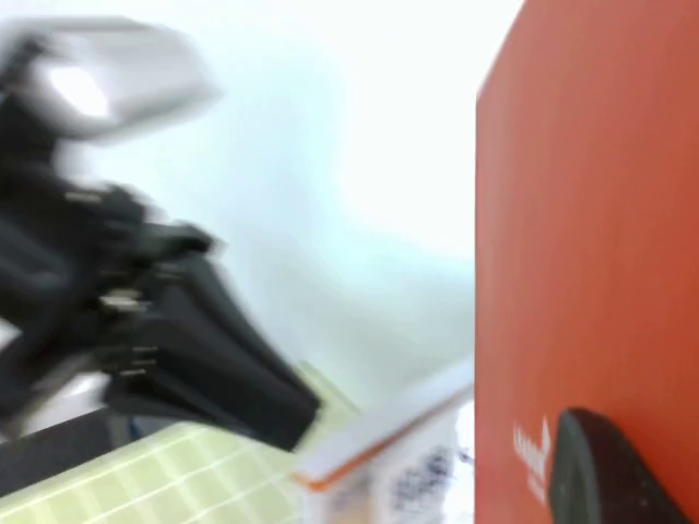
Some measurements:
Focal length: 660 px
Q: is the spot at (x=648, y=486) closer than 5 centimeters to the camera
Options: Yes | No
A: No
Q: is the spot at (x=224, y=435) closer than 47 centimeters to the camera
Options: No | Yes
A: No
Q: is the spot at (x=321, y=489) closer than 18 centimeters to the camera
Options: No | Yes
A: No
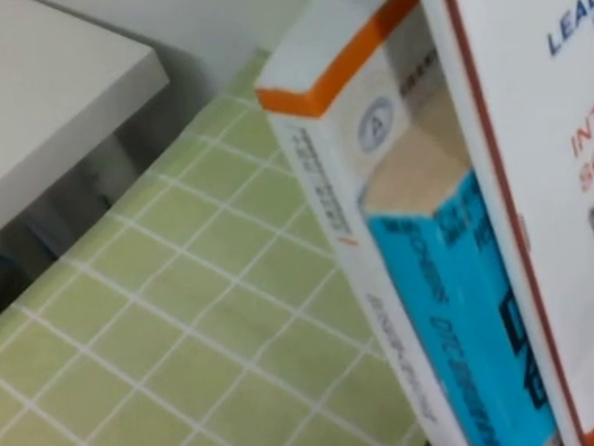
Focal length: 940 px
Q: is the spot at (x=401, y=72) closer than 60 centimeters to the camera
Options: No | Yes
A: Yes
Q: is the spot at (x=387, y=100) closer than 35 centimeters to the camera
Options: Yes | No
A: Yes
Q: is the spot at (x=499, y=311) closer than 30 centimeters to the camera
Options: Yes | No
A: Yes
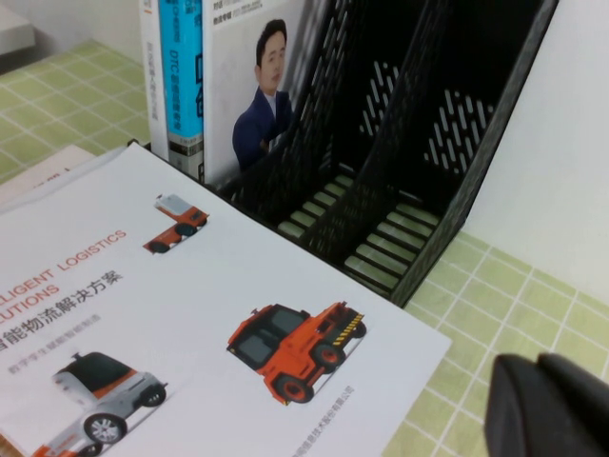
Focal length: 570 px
Q: is the book at (x=190, y=314) closer than 20 centimeters to the camera
Options: Yes | No
A: No
Q: is the spot at (x=476, y=402) closer than 30 centimeters to the camera
Options: Yes | No
A: No
Q: is the spot at (x=291, y=110) closer than 24 centimeters to the camera
Options: No | Yes
A: No
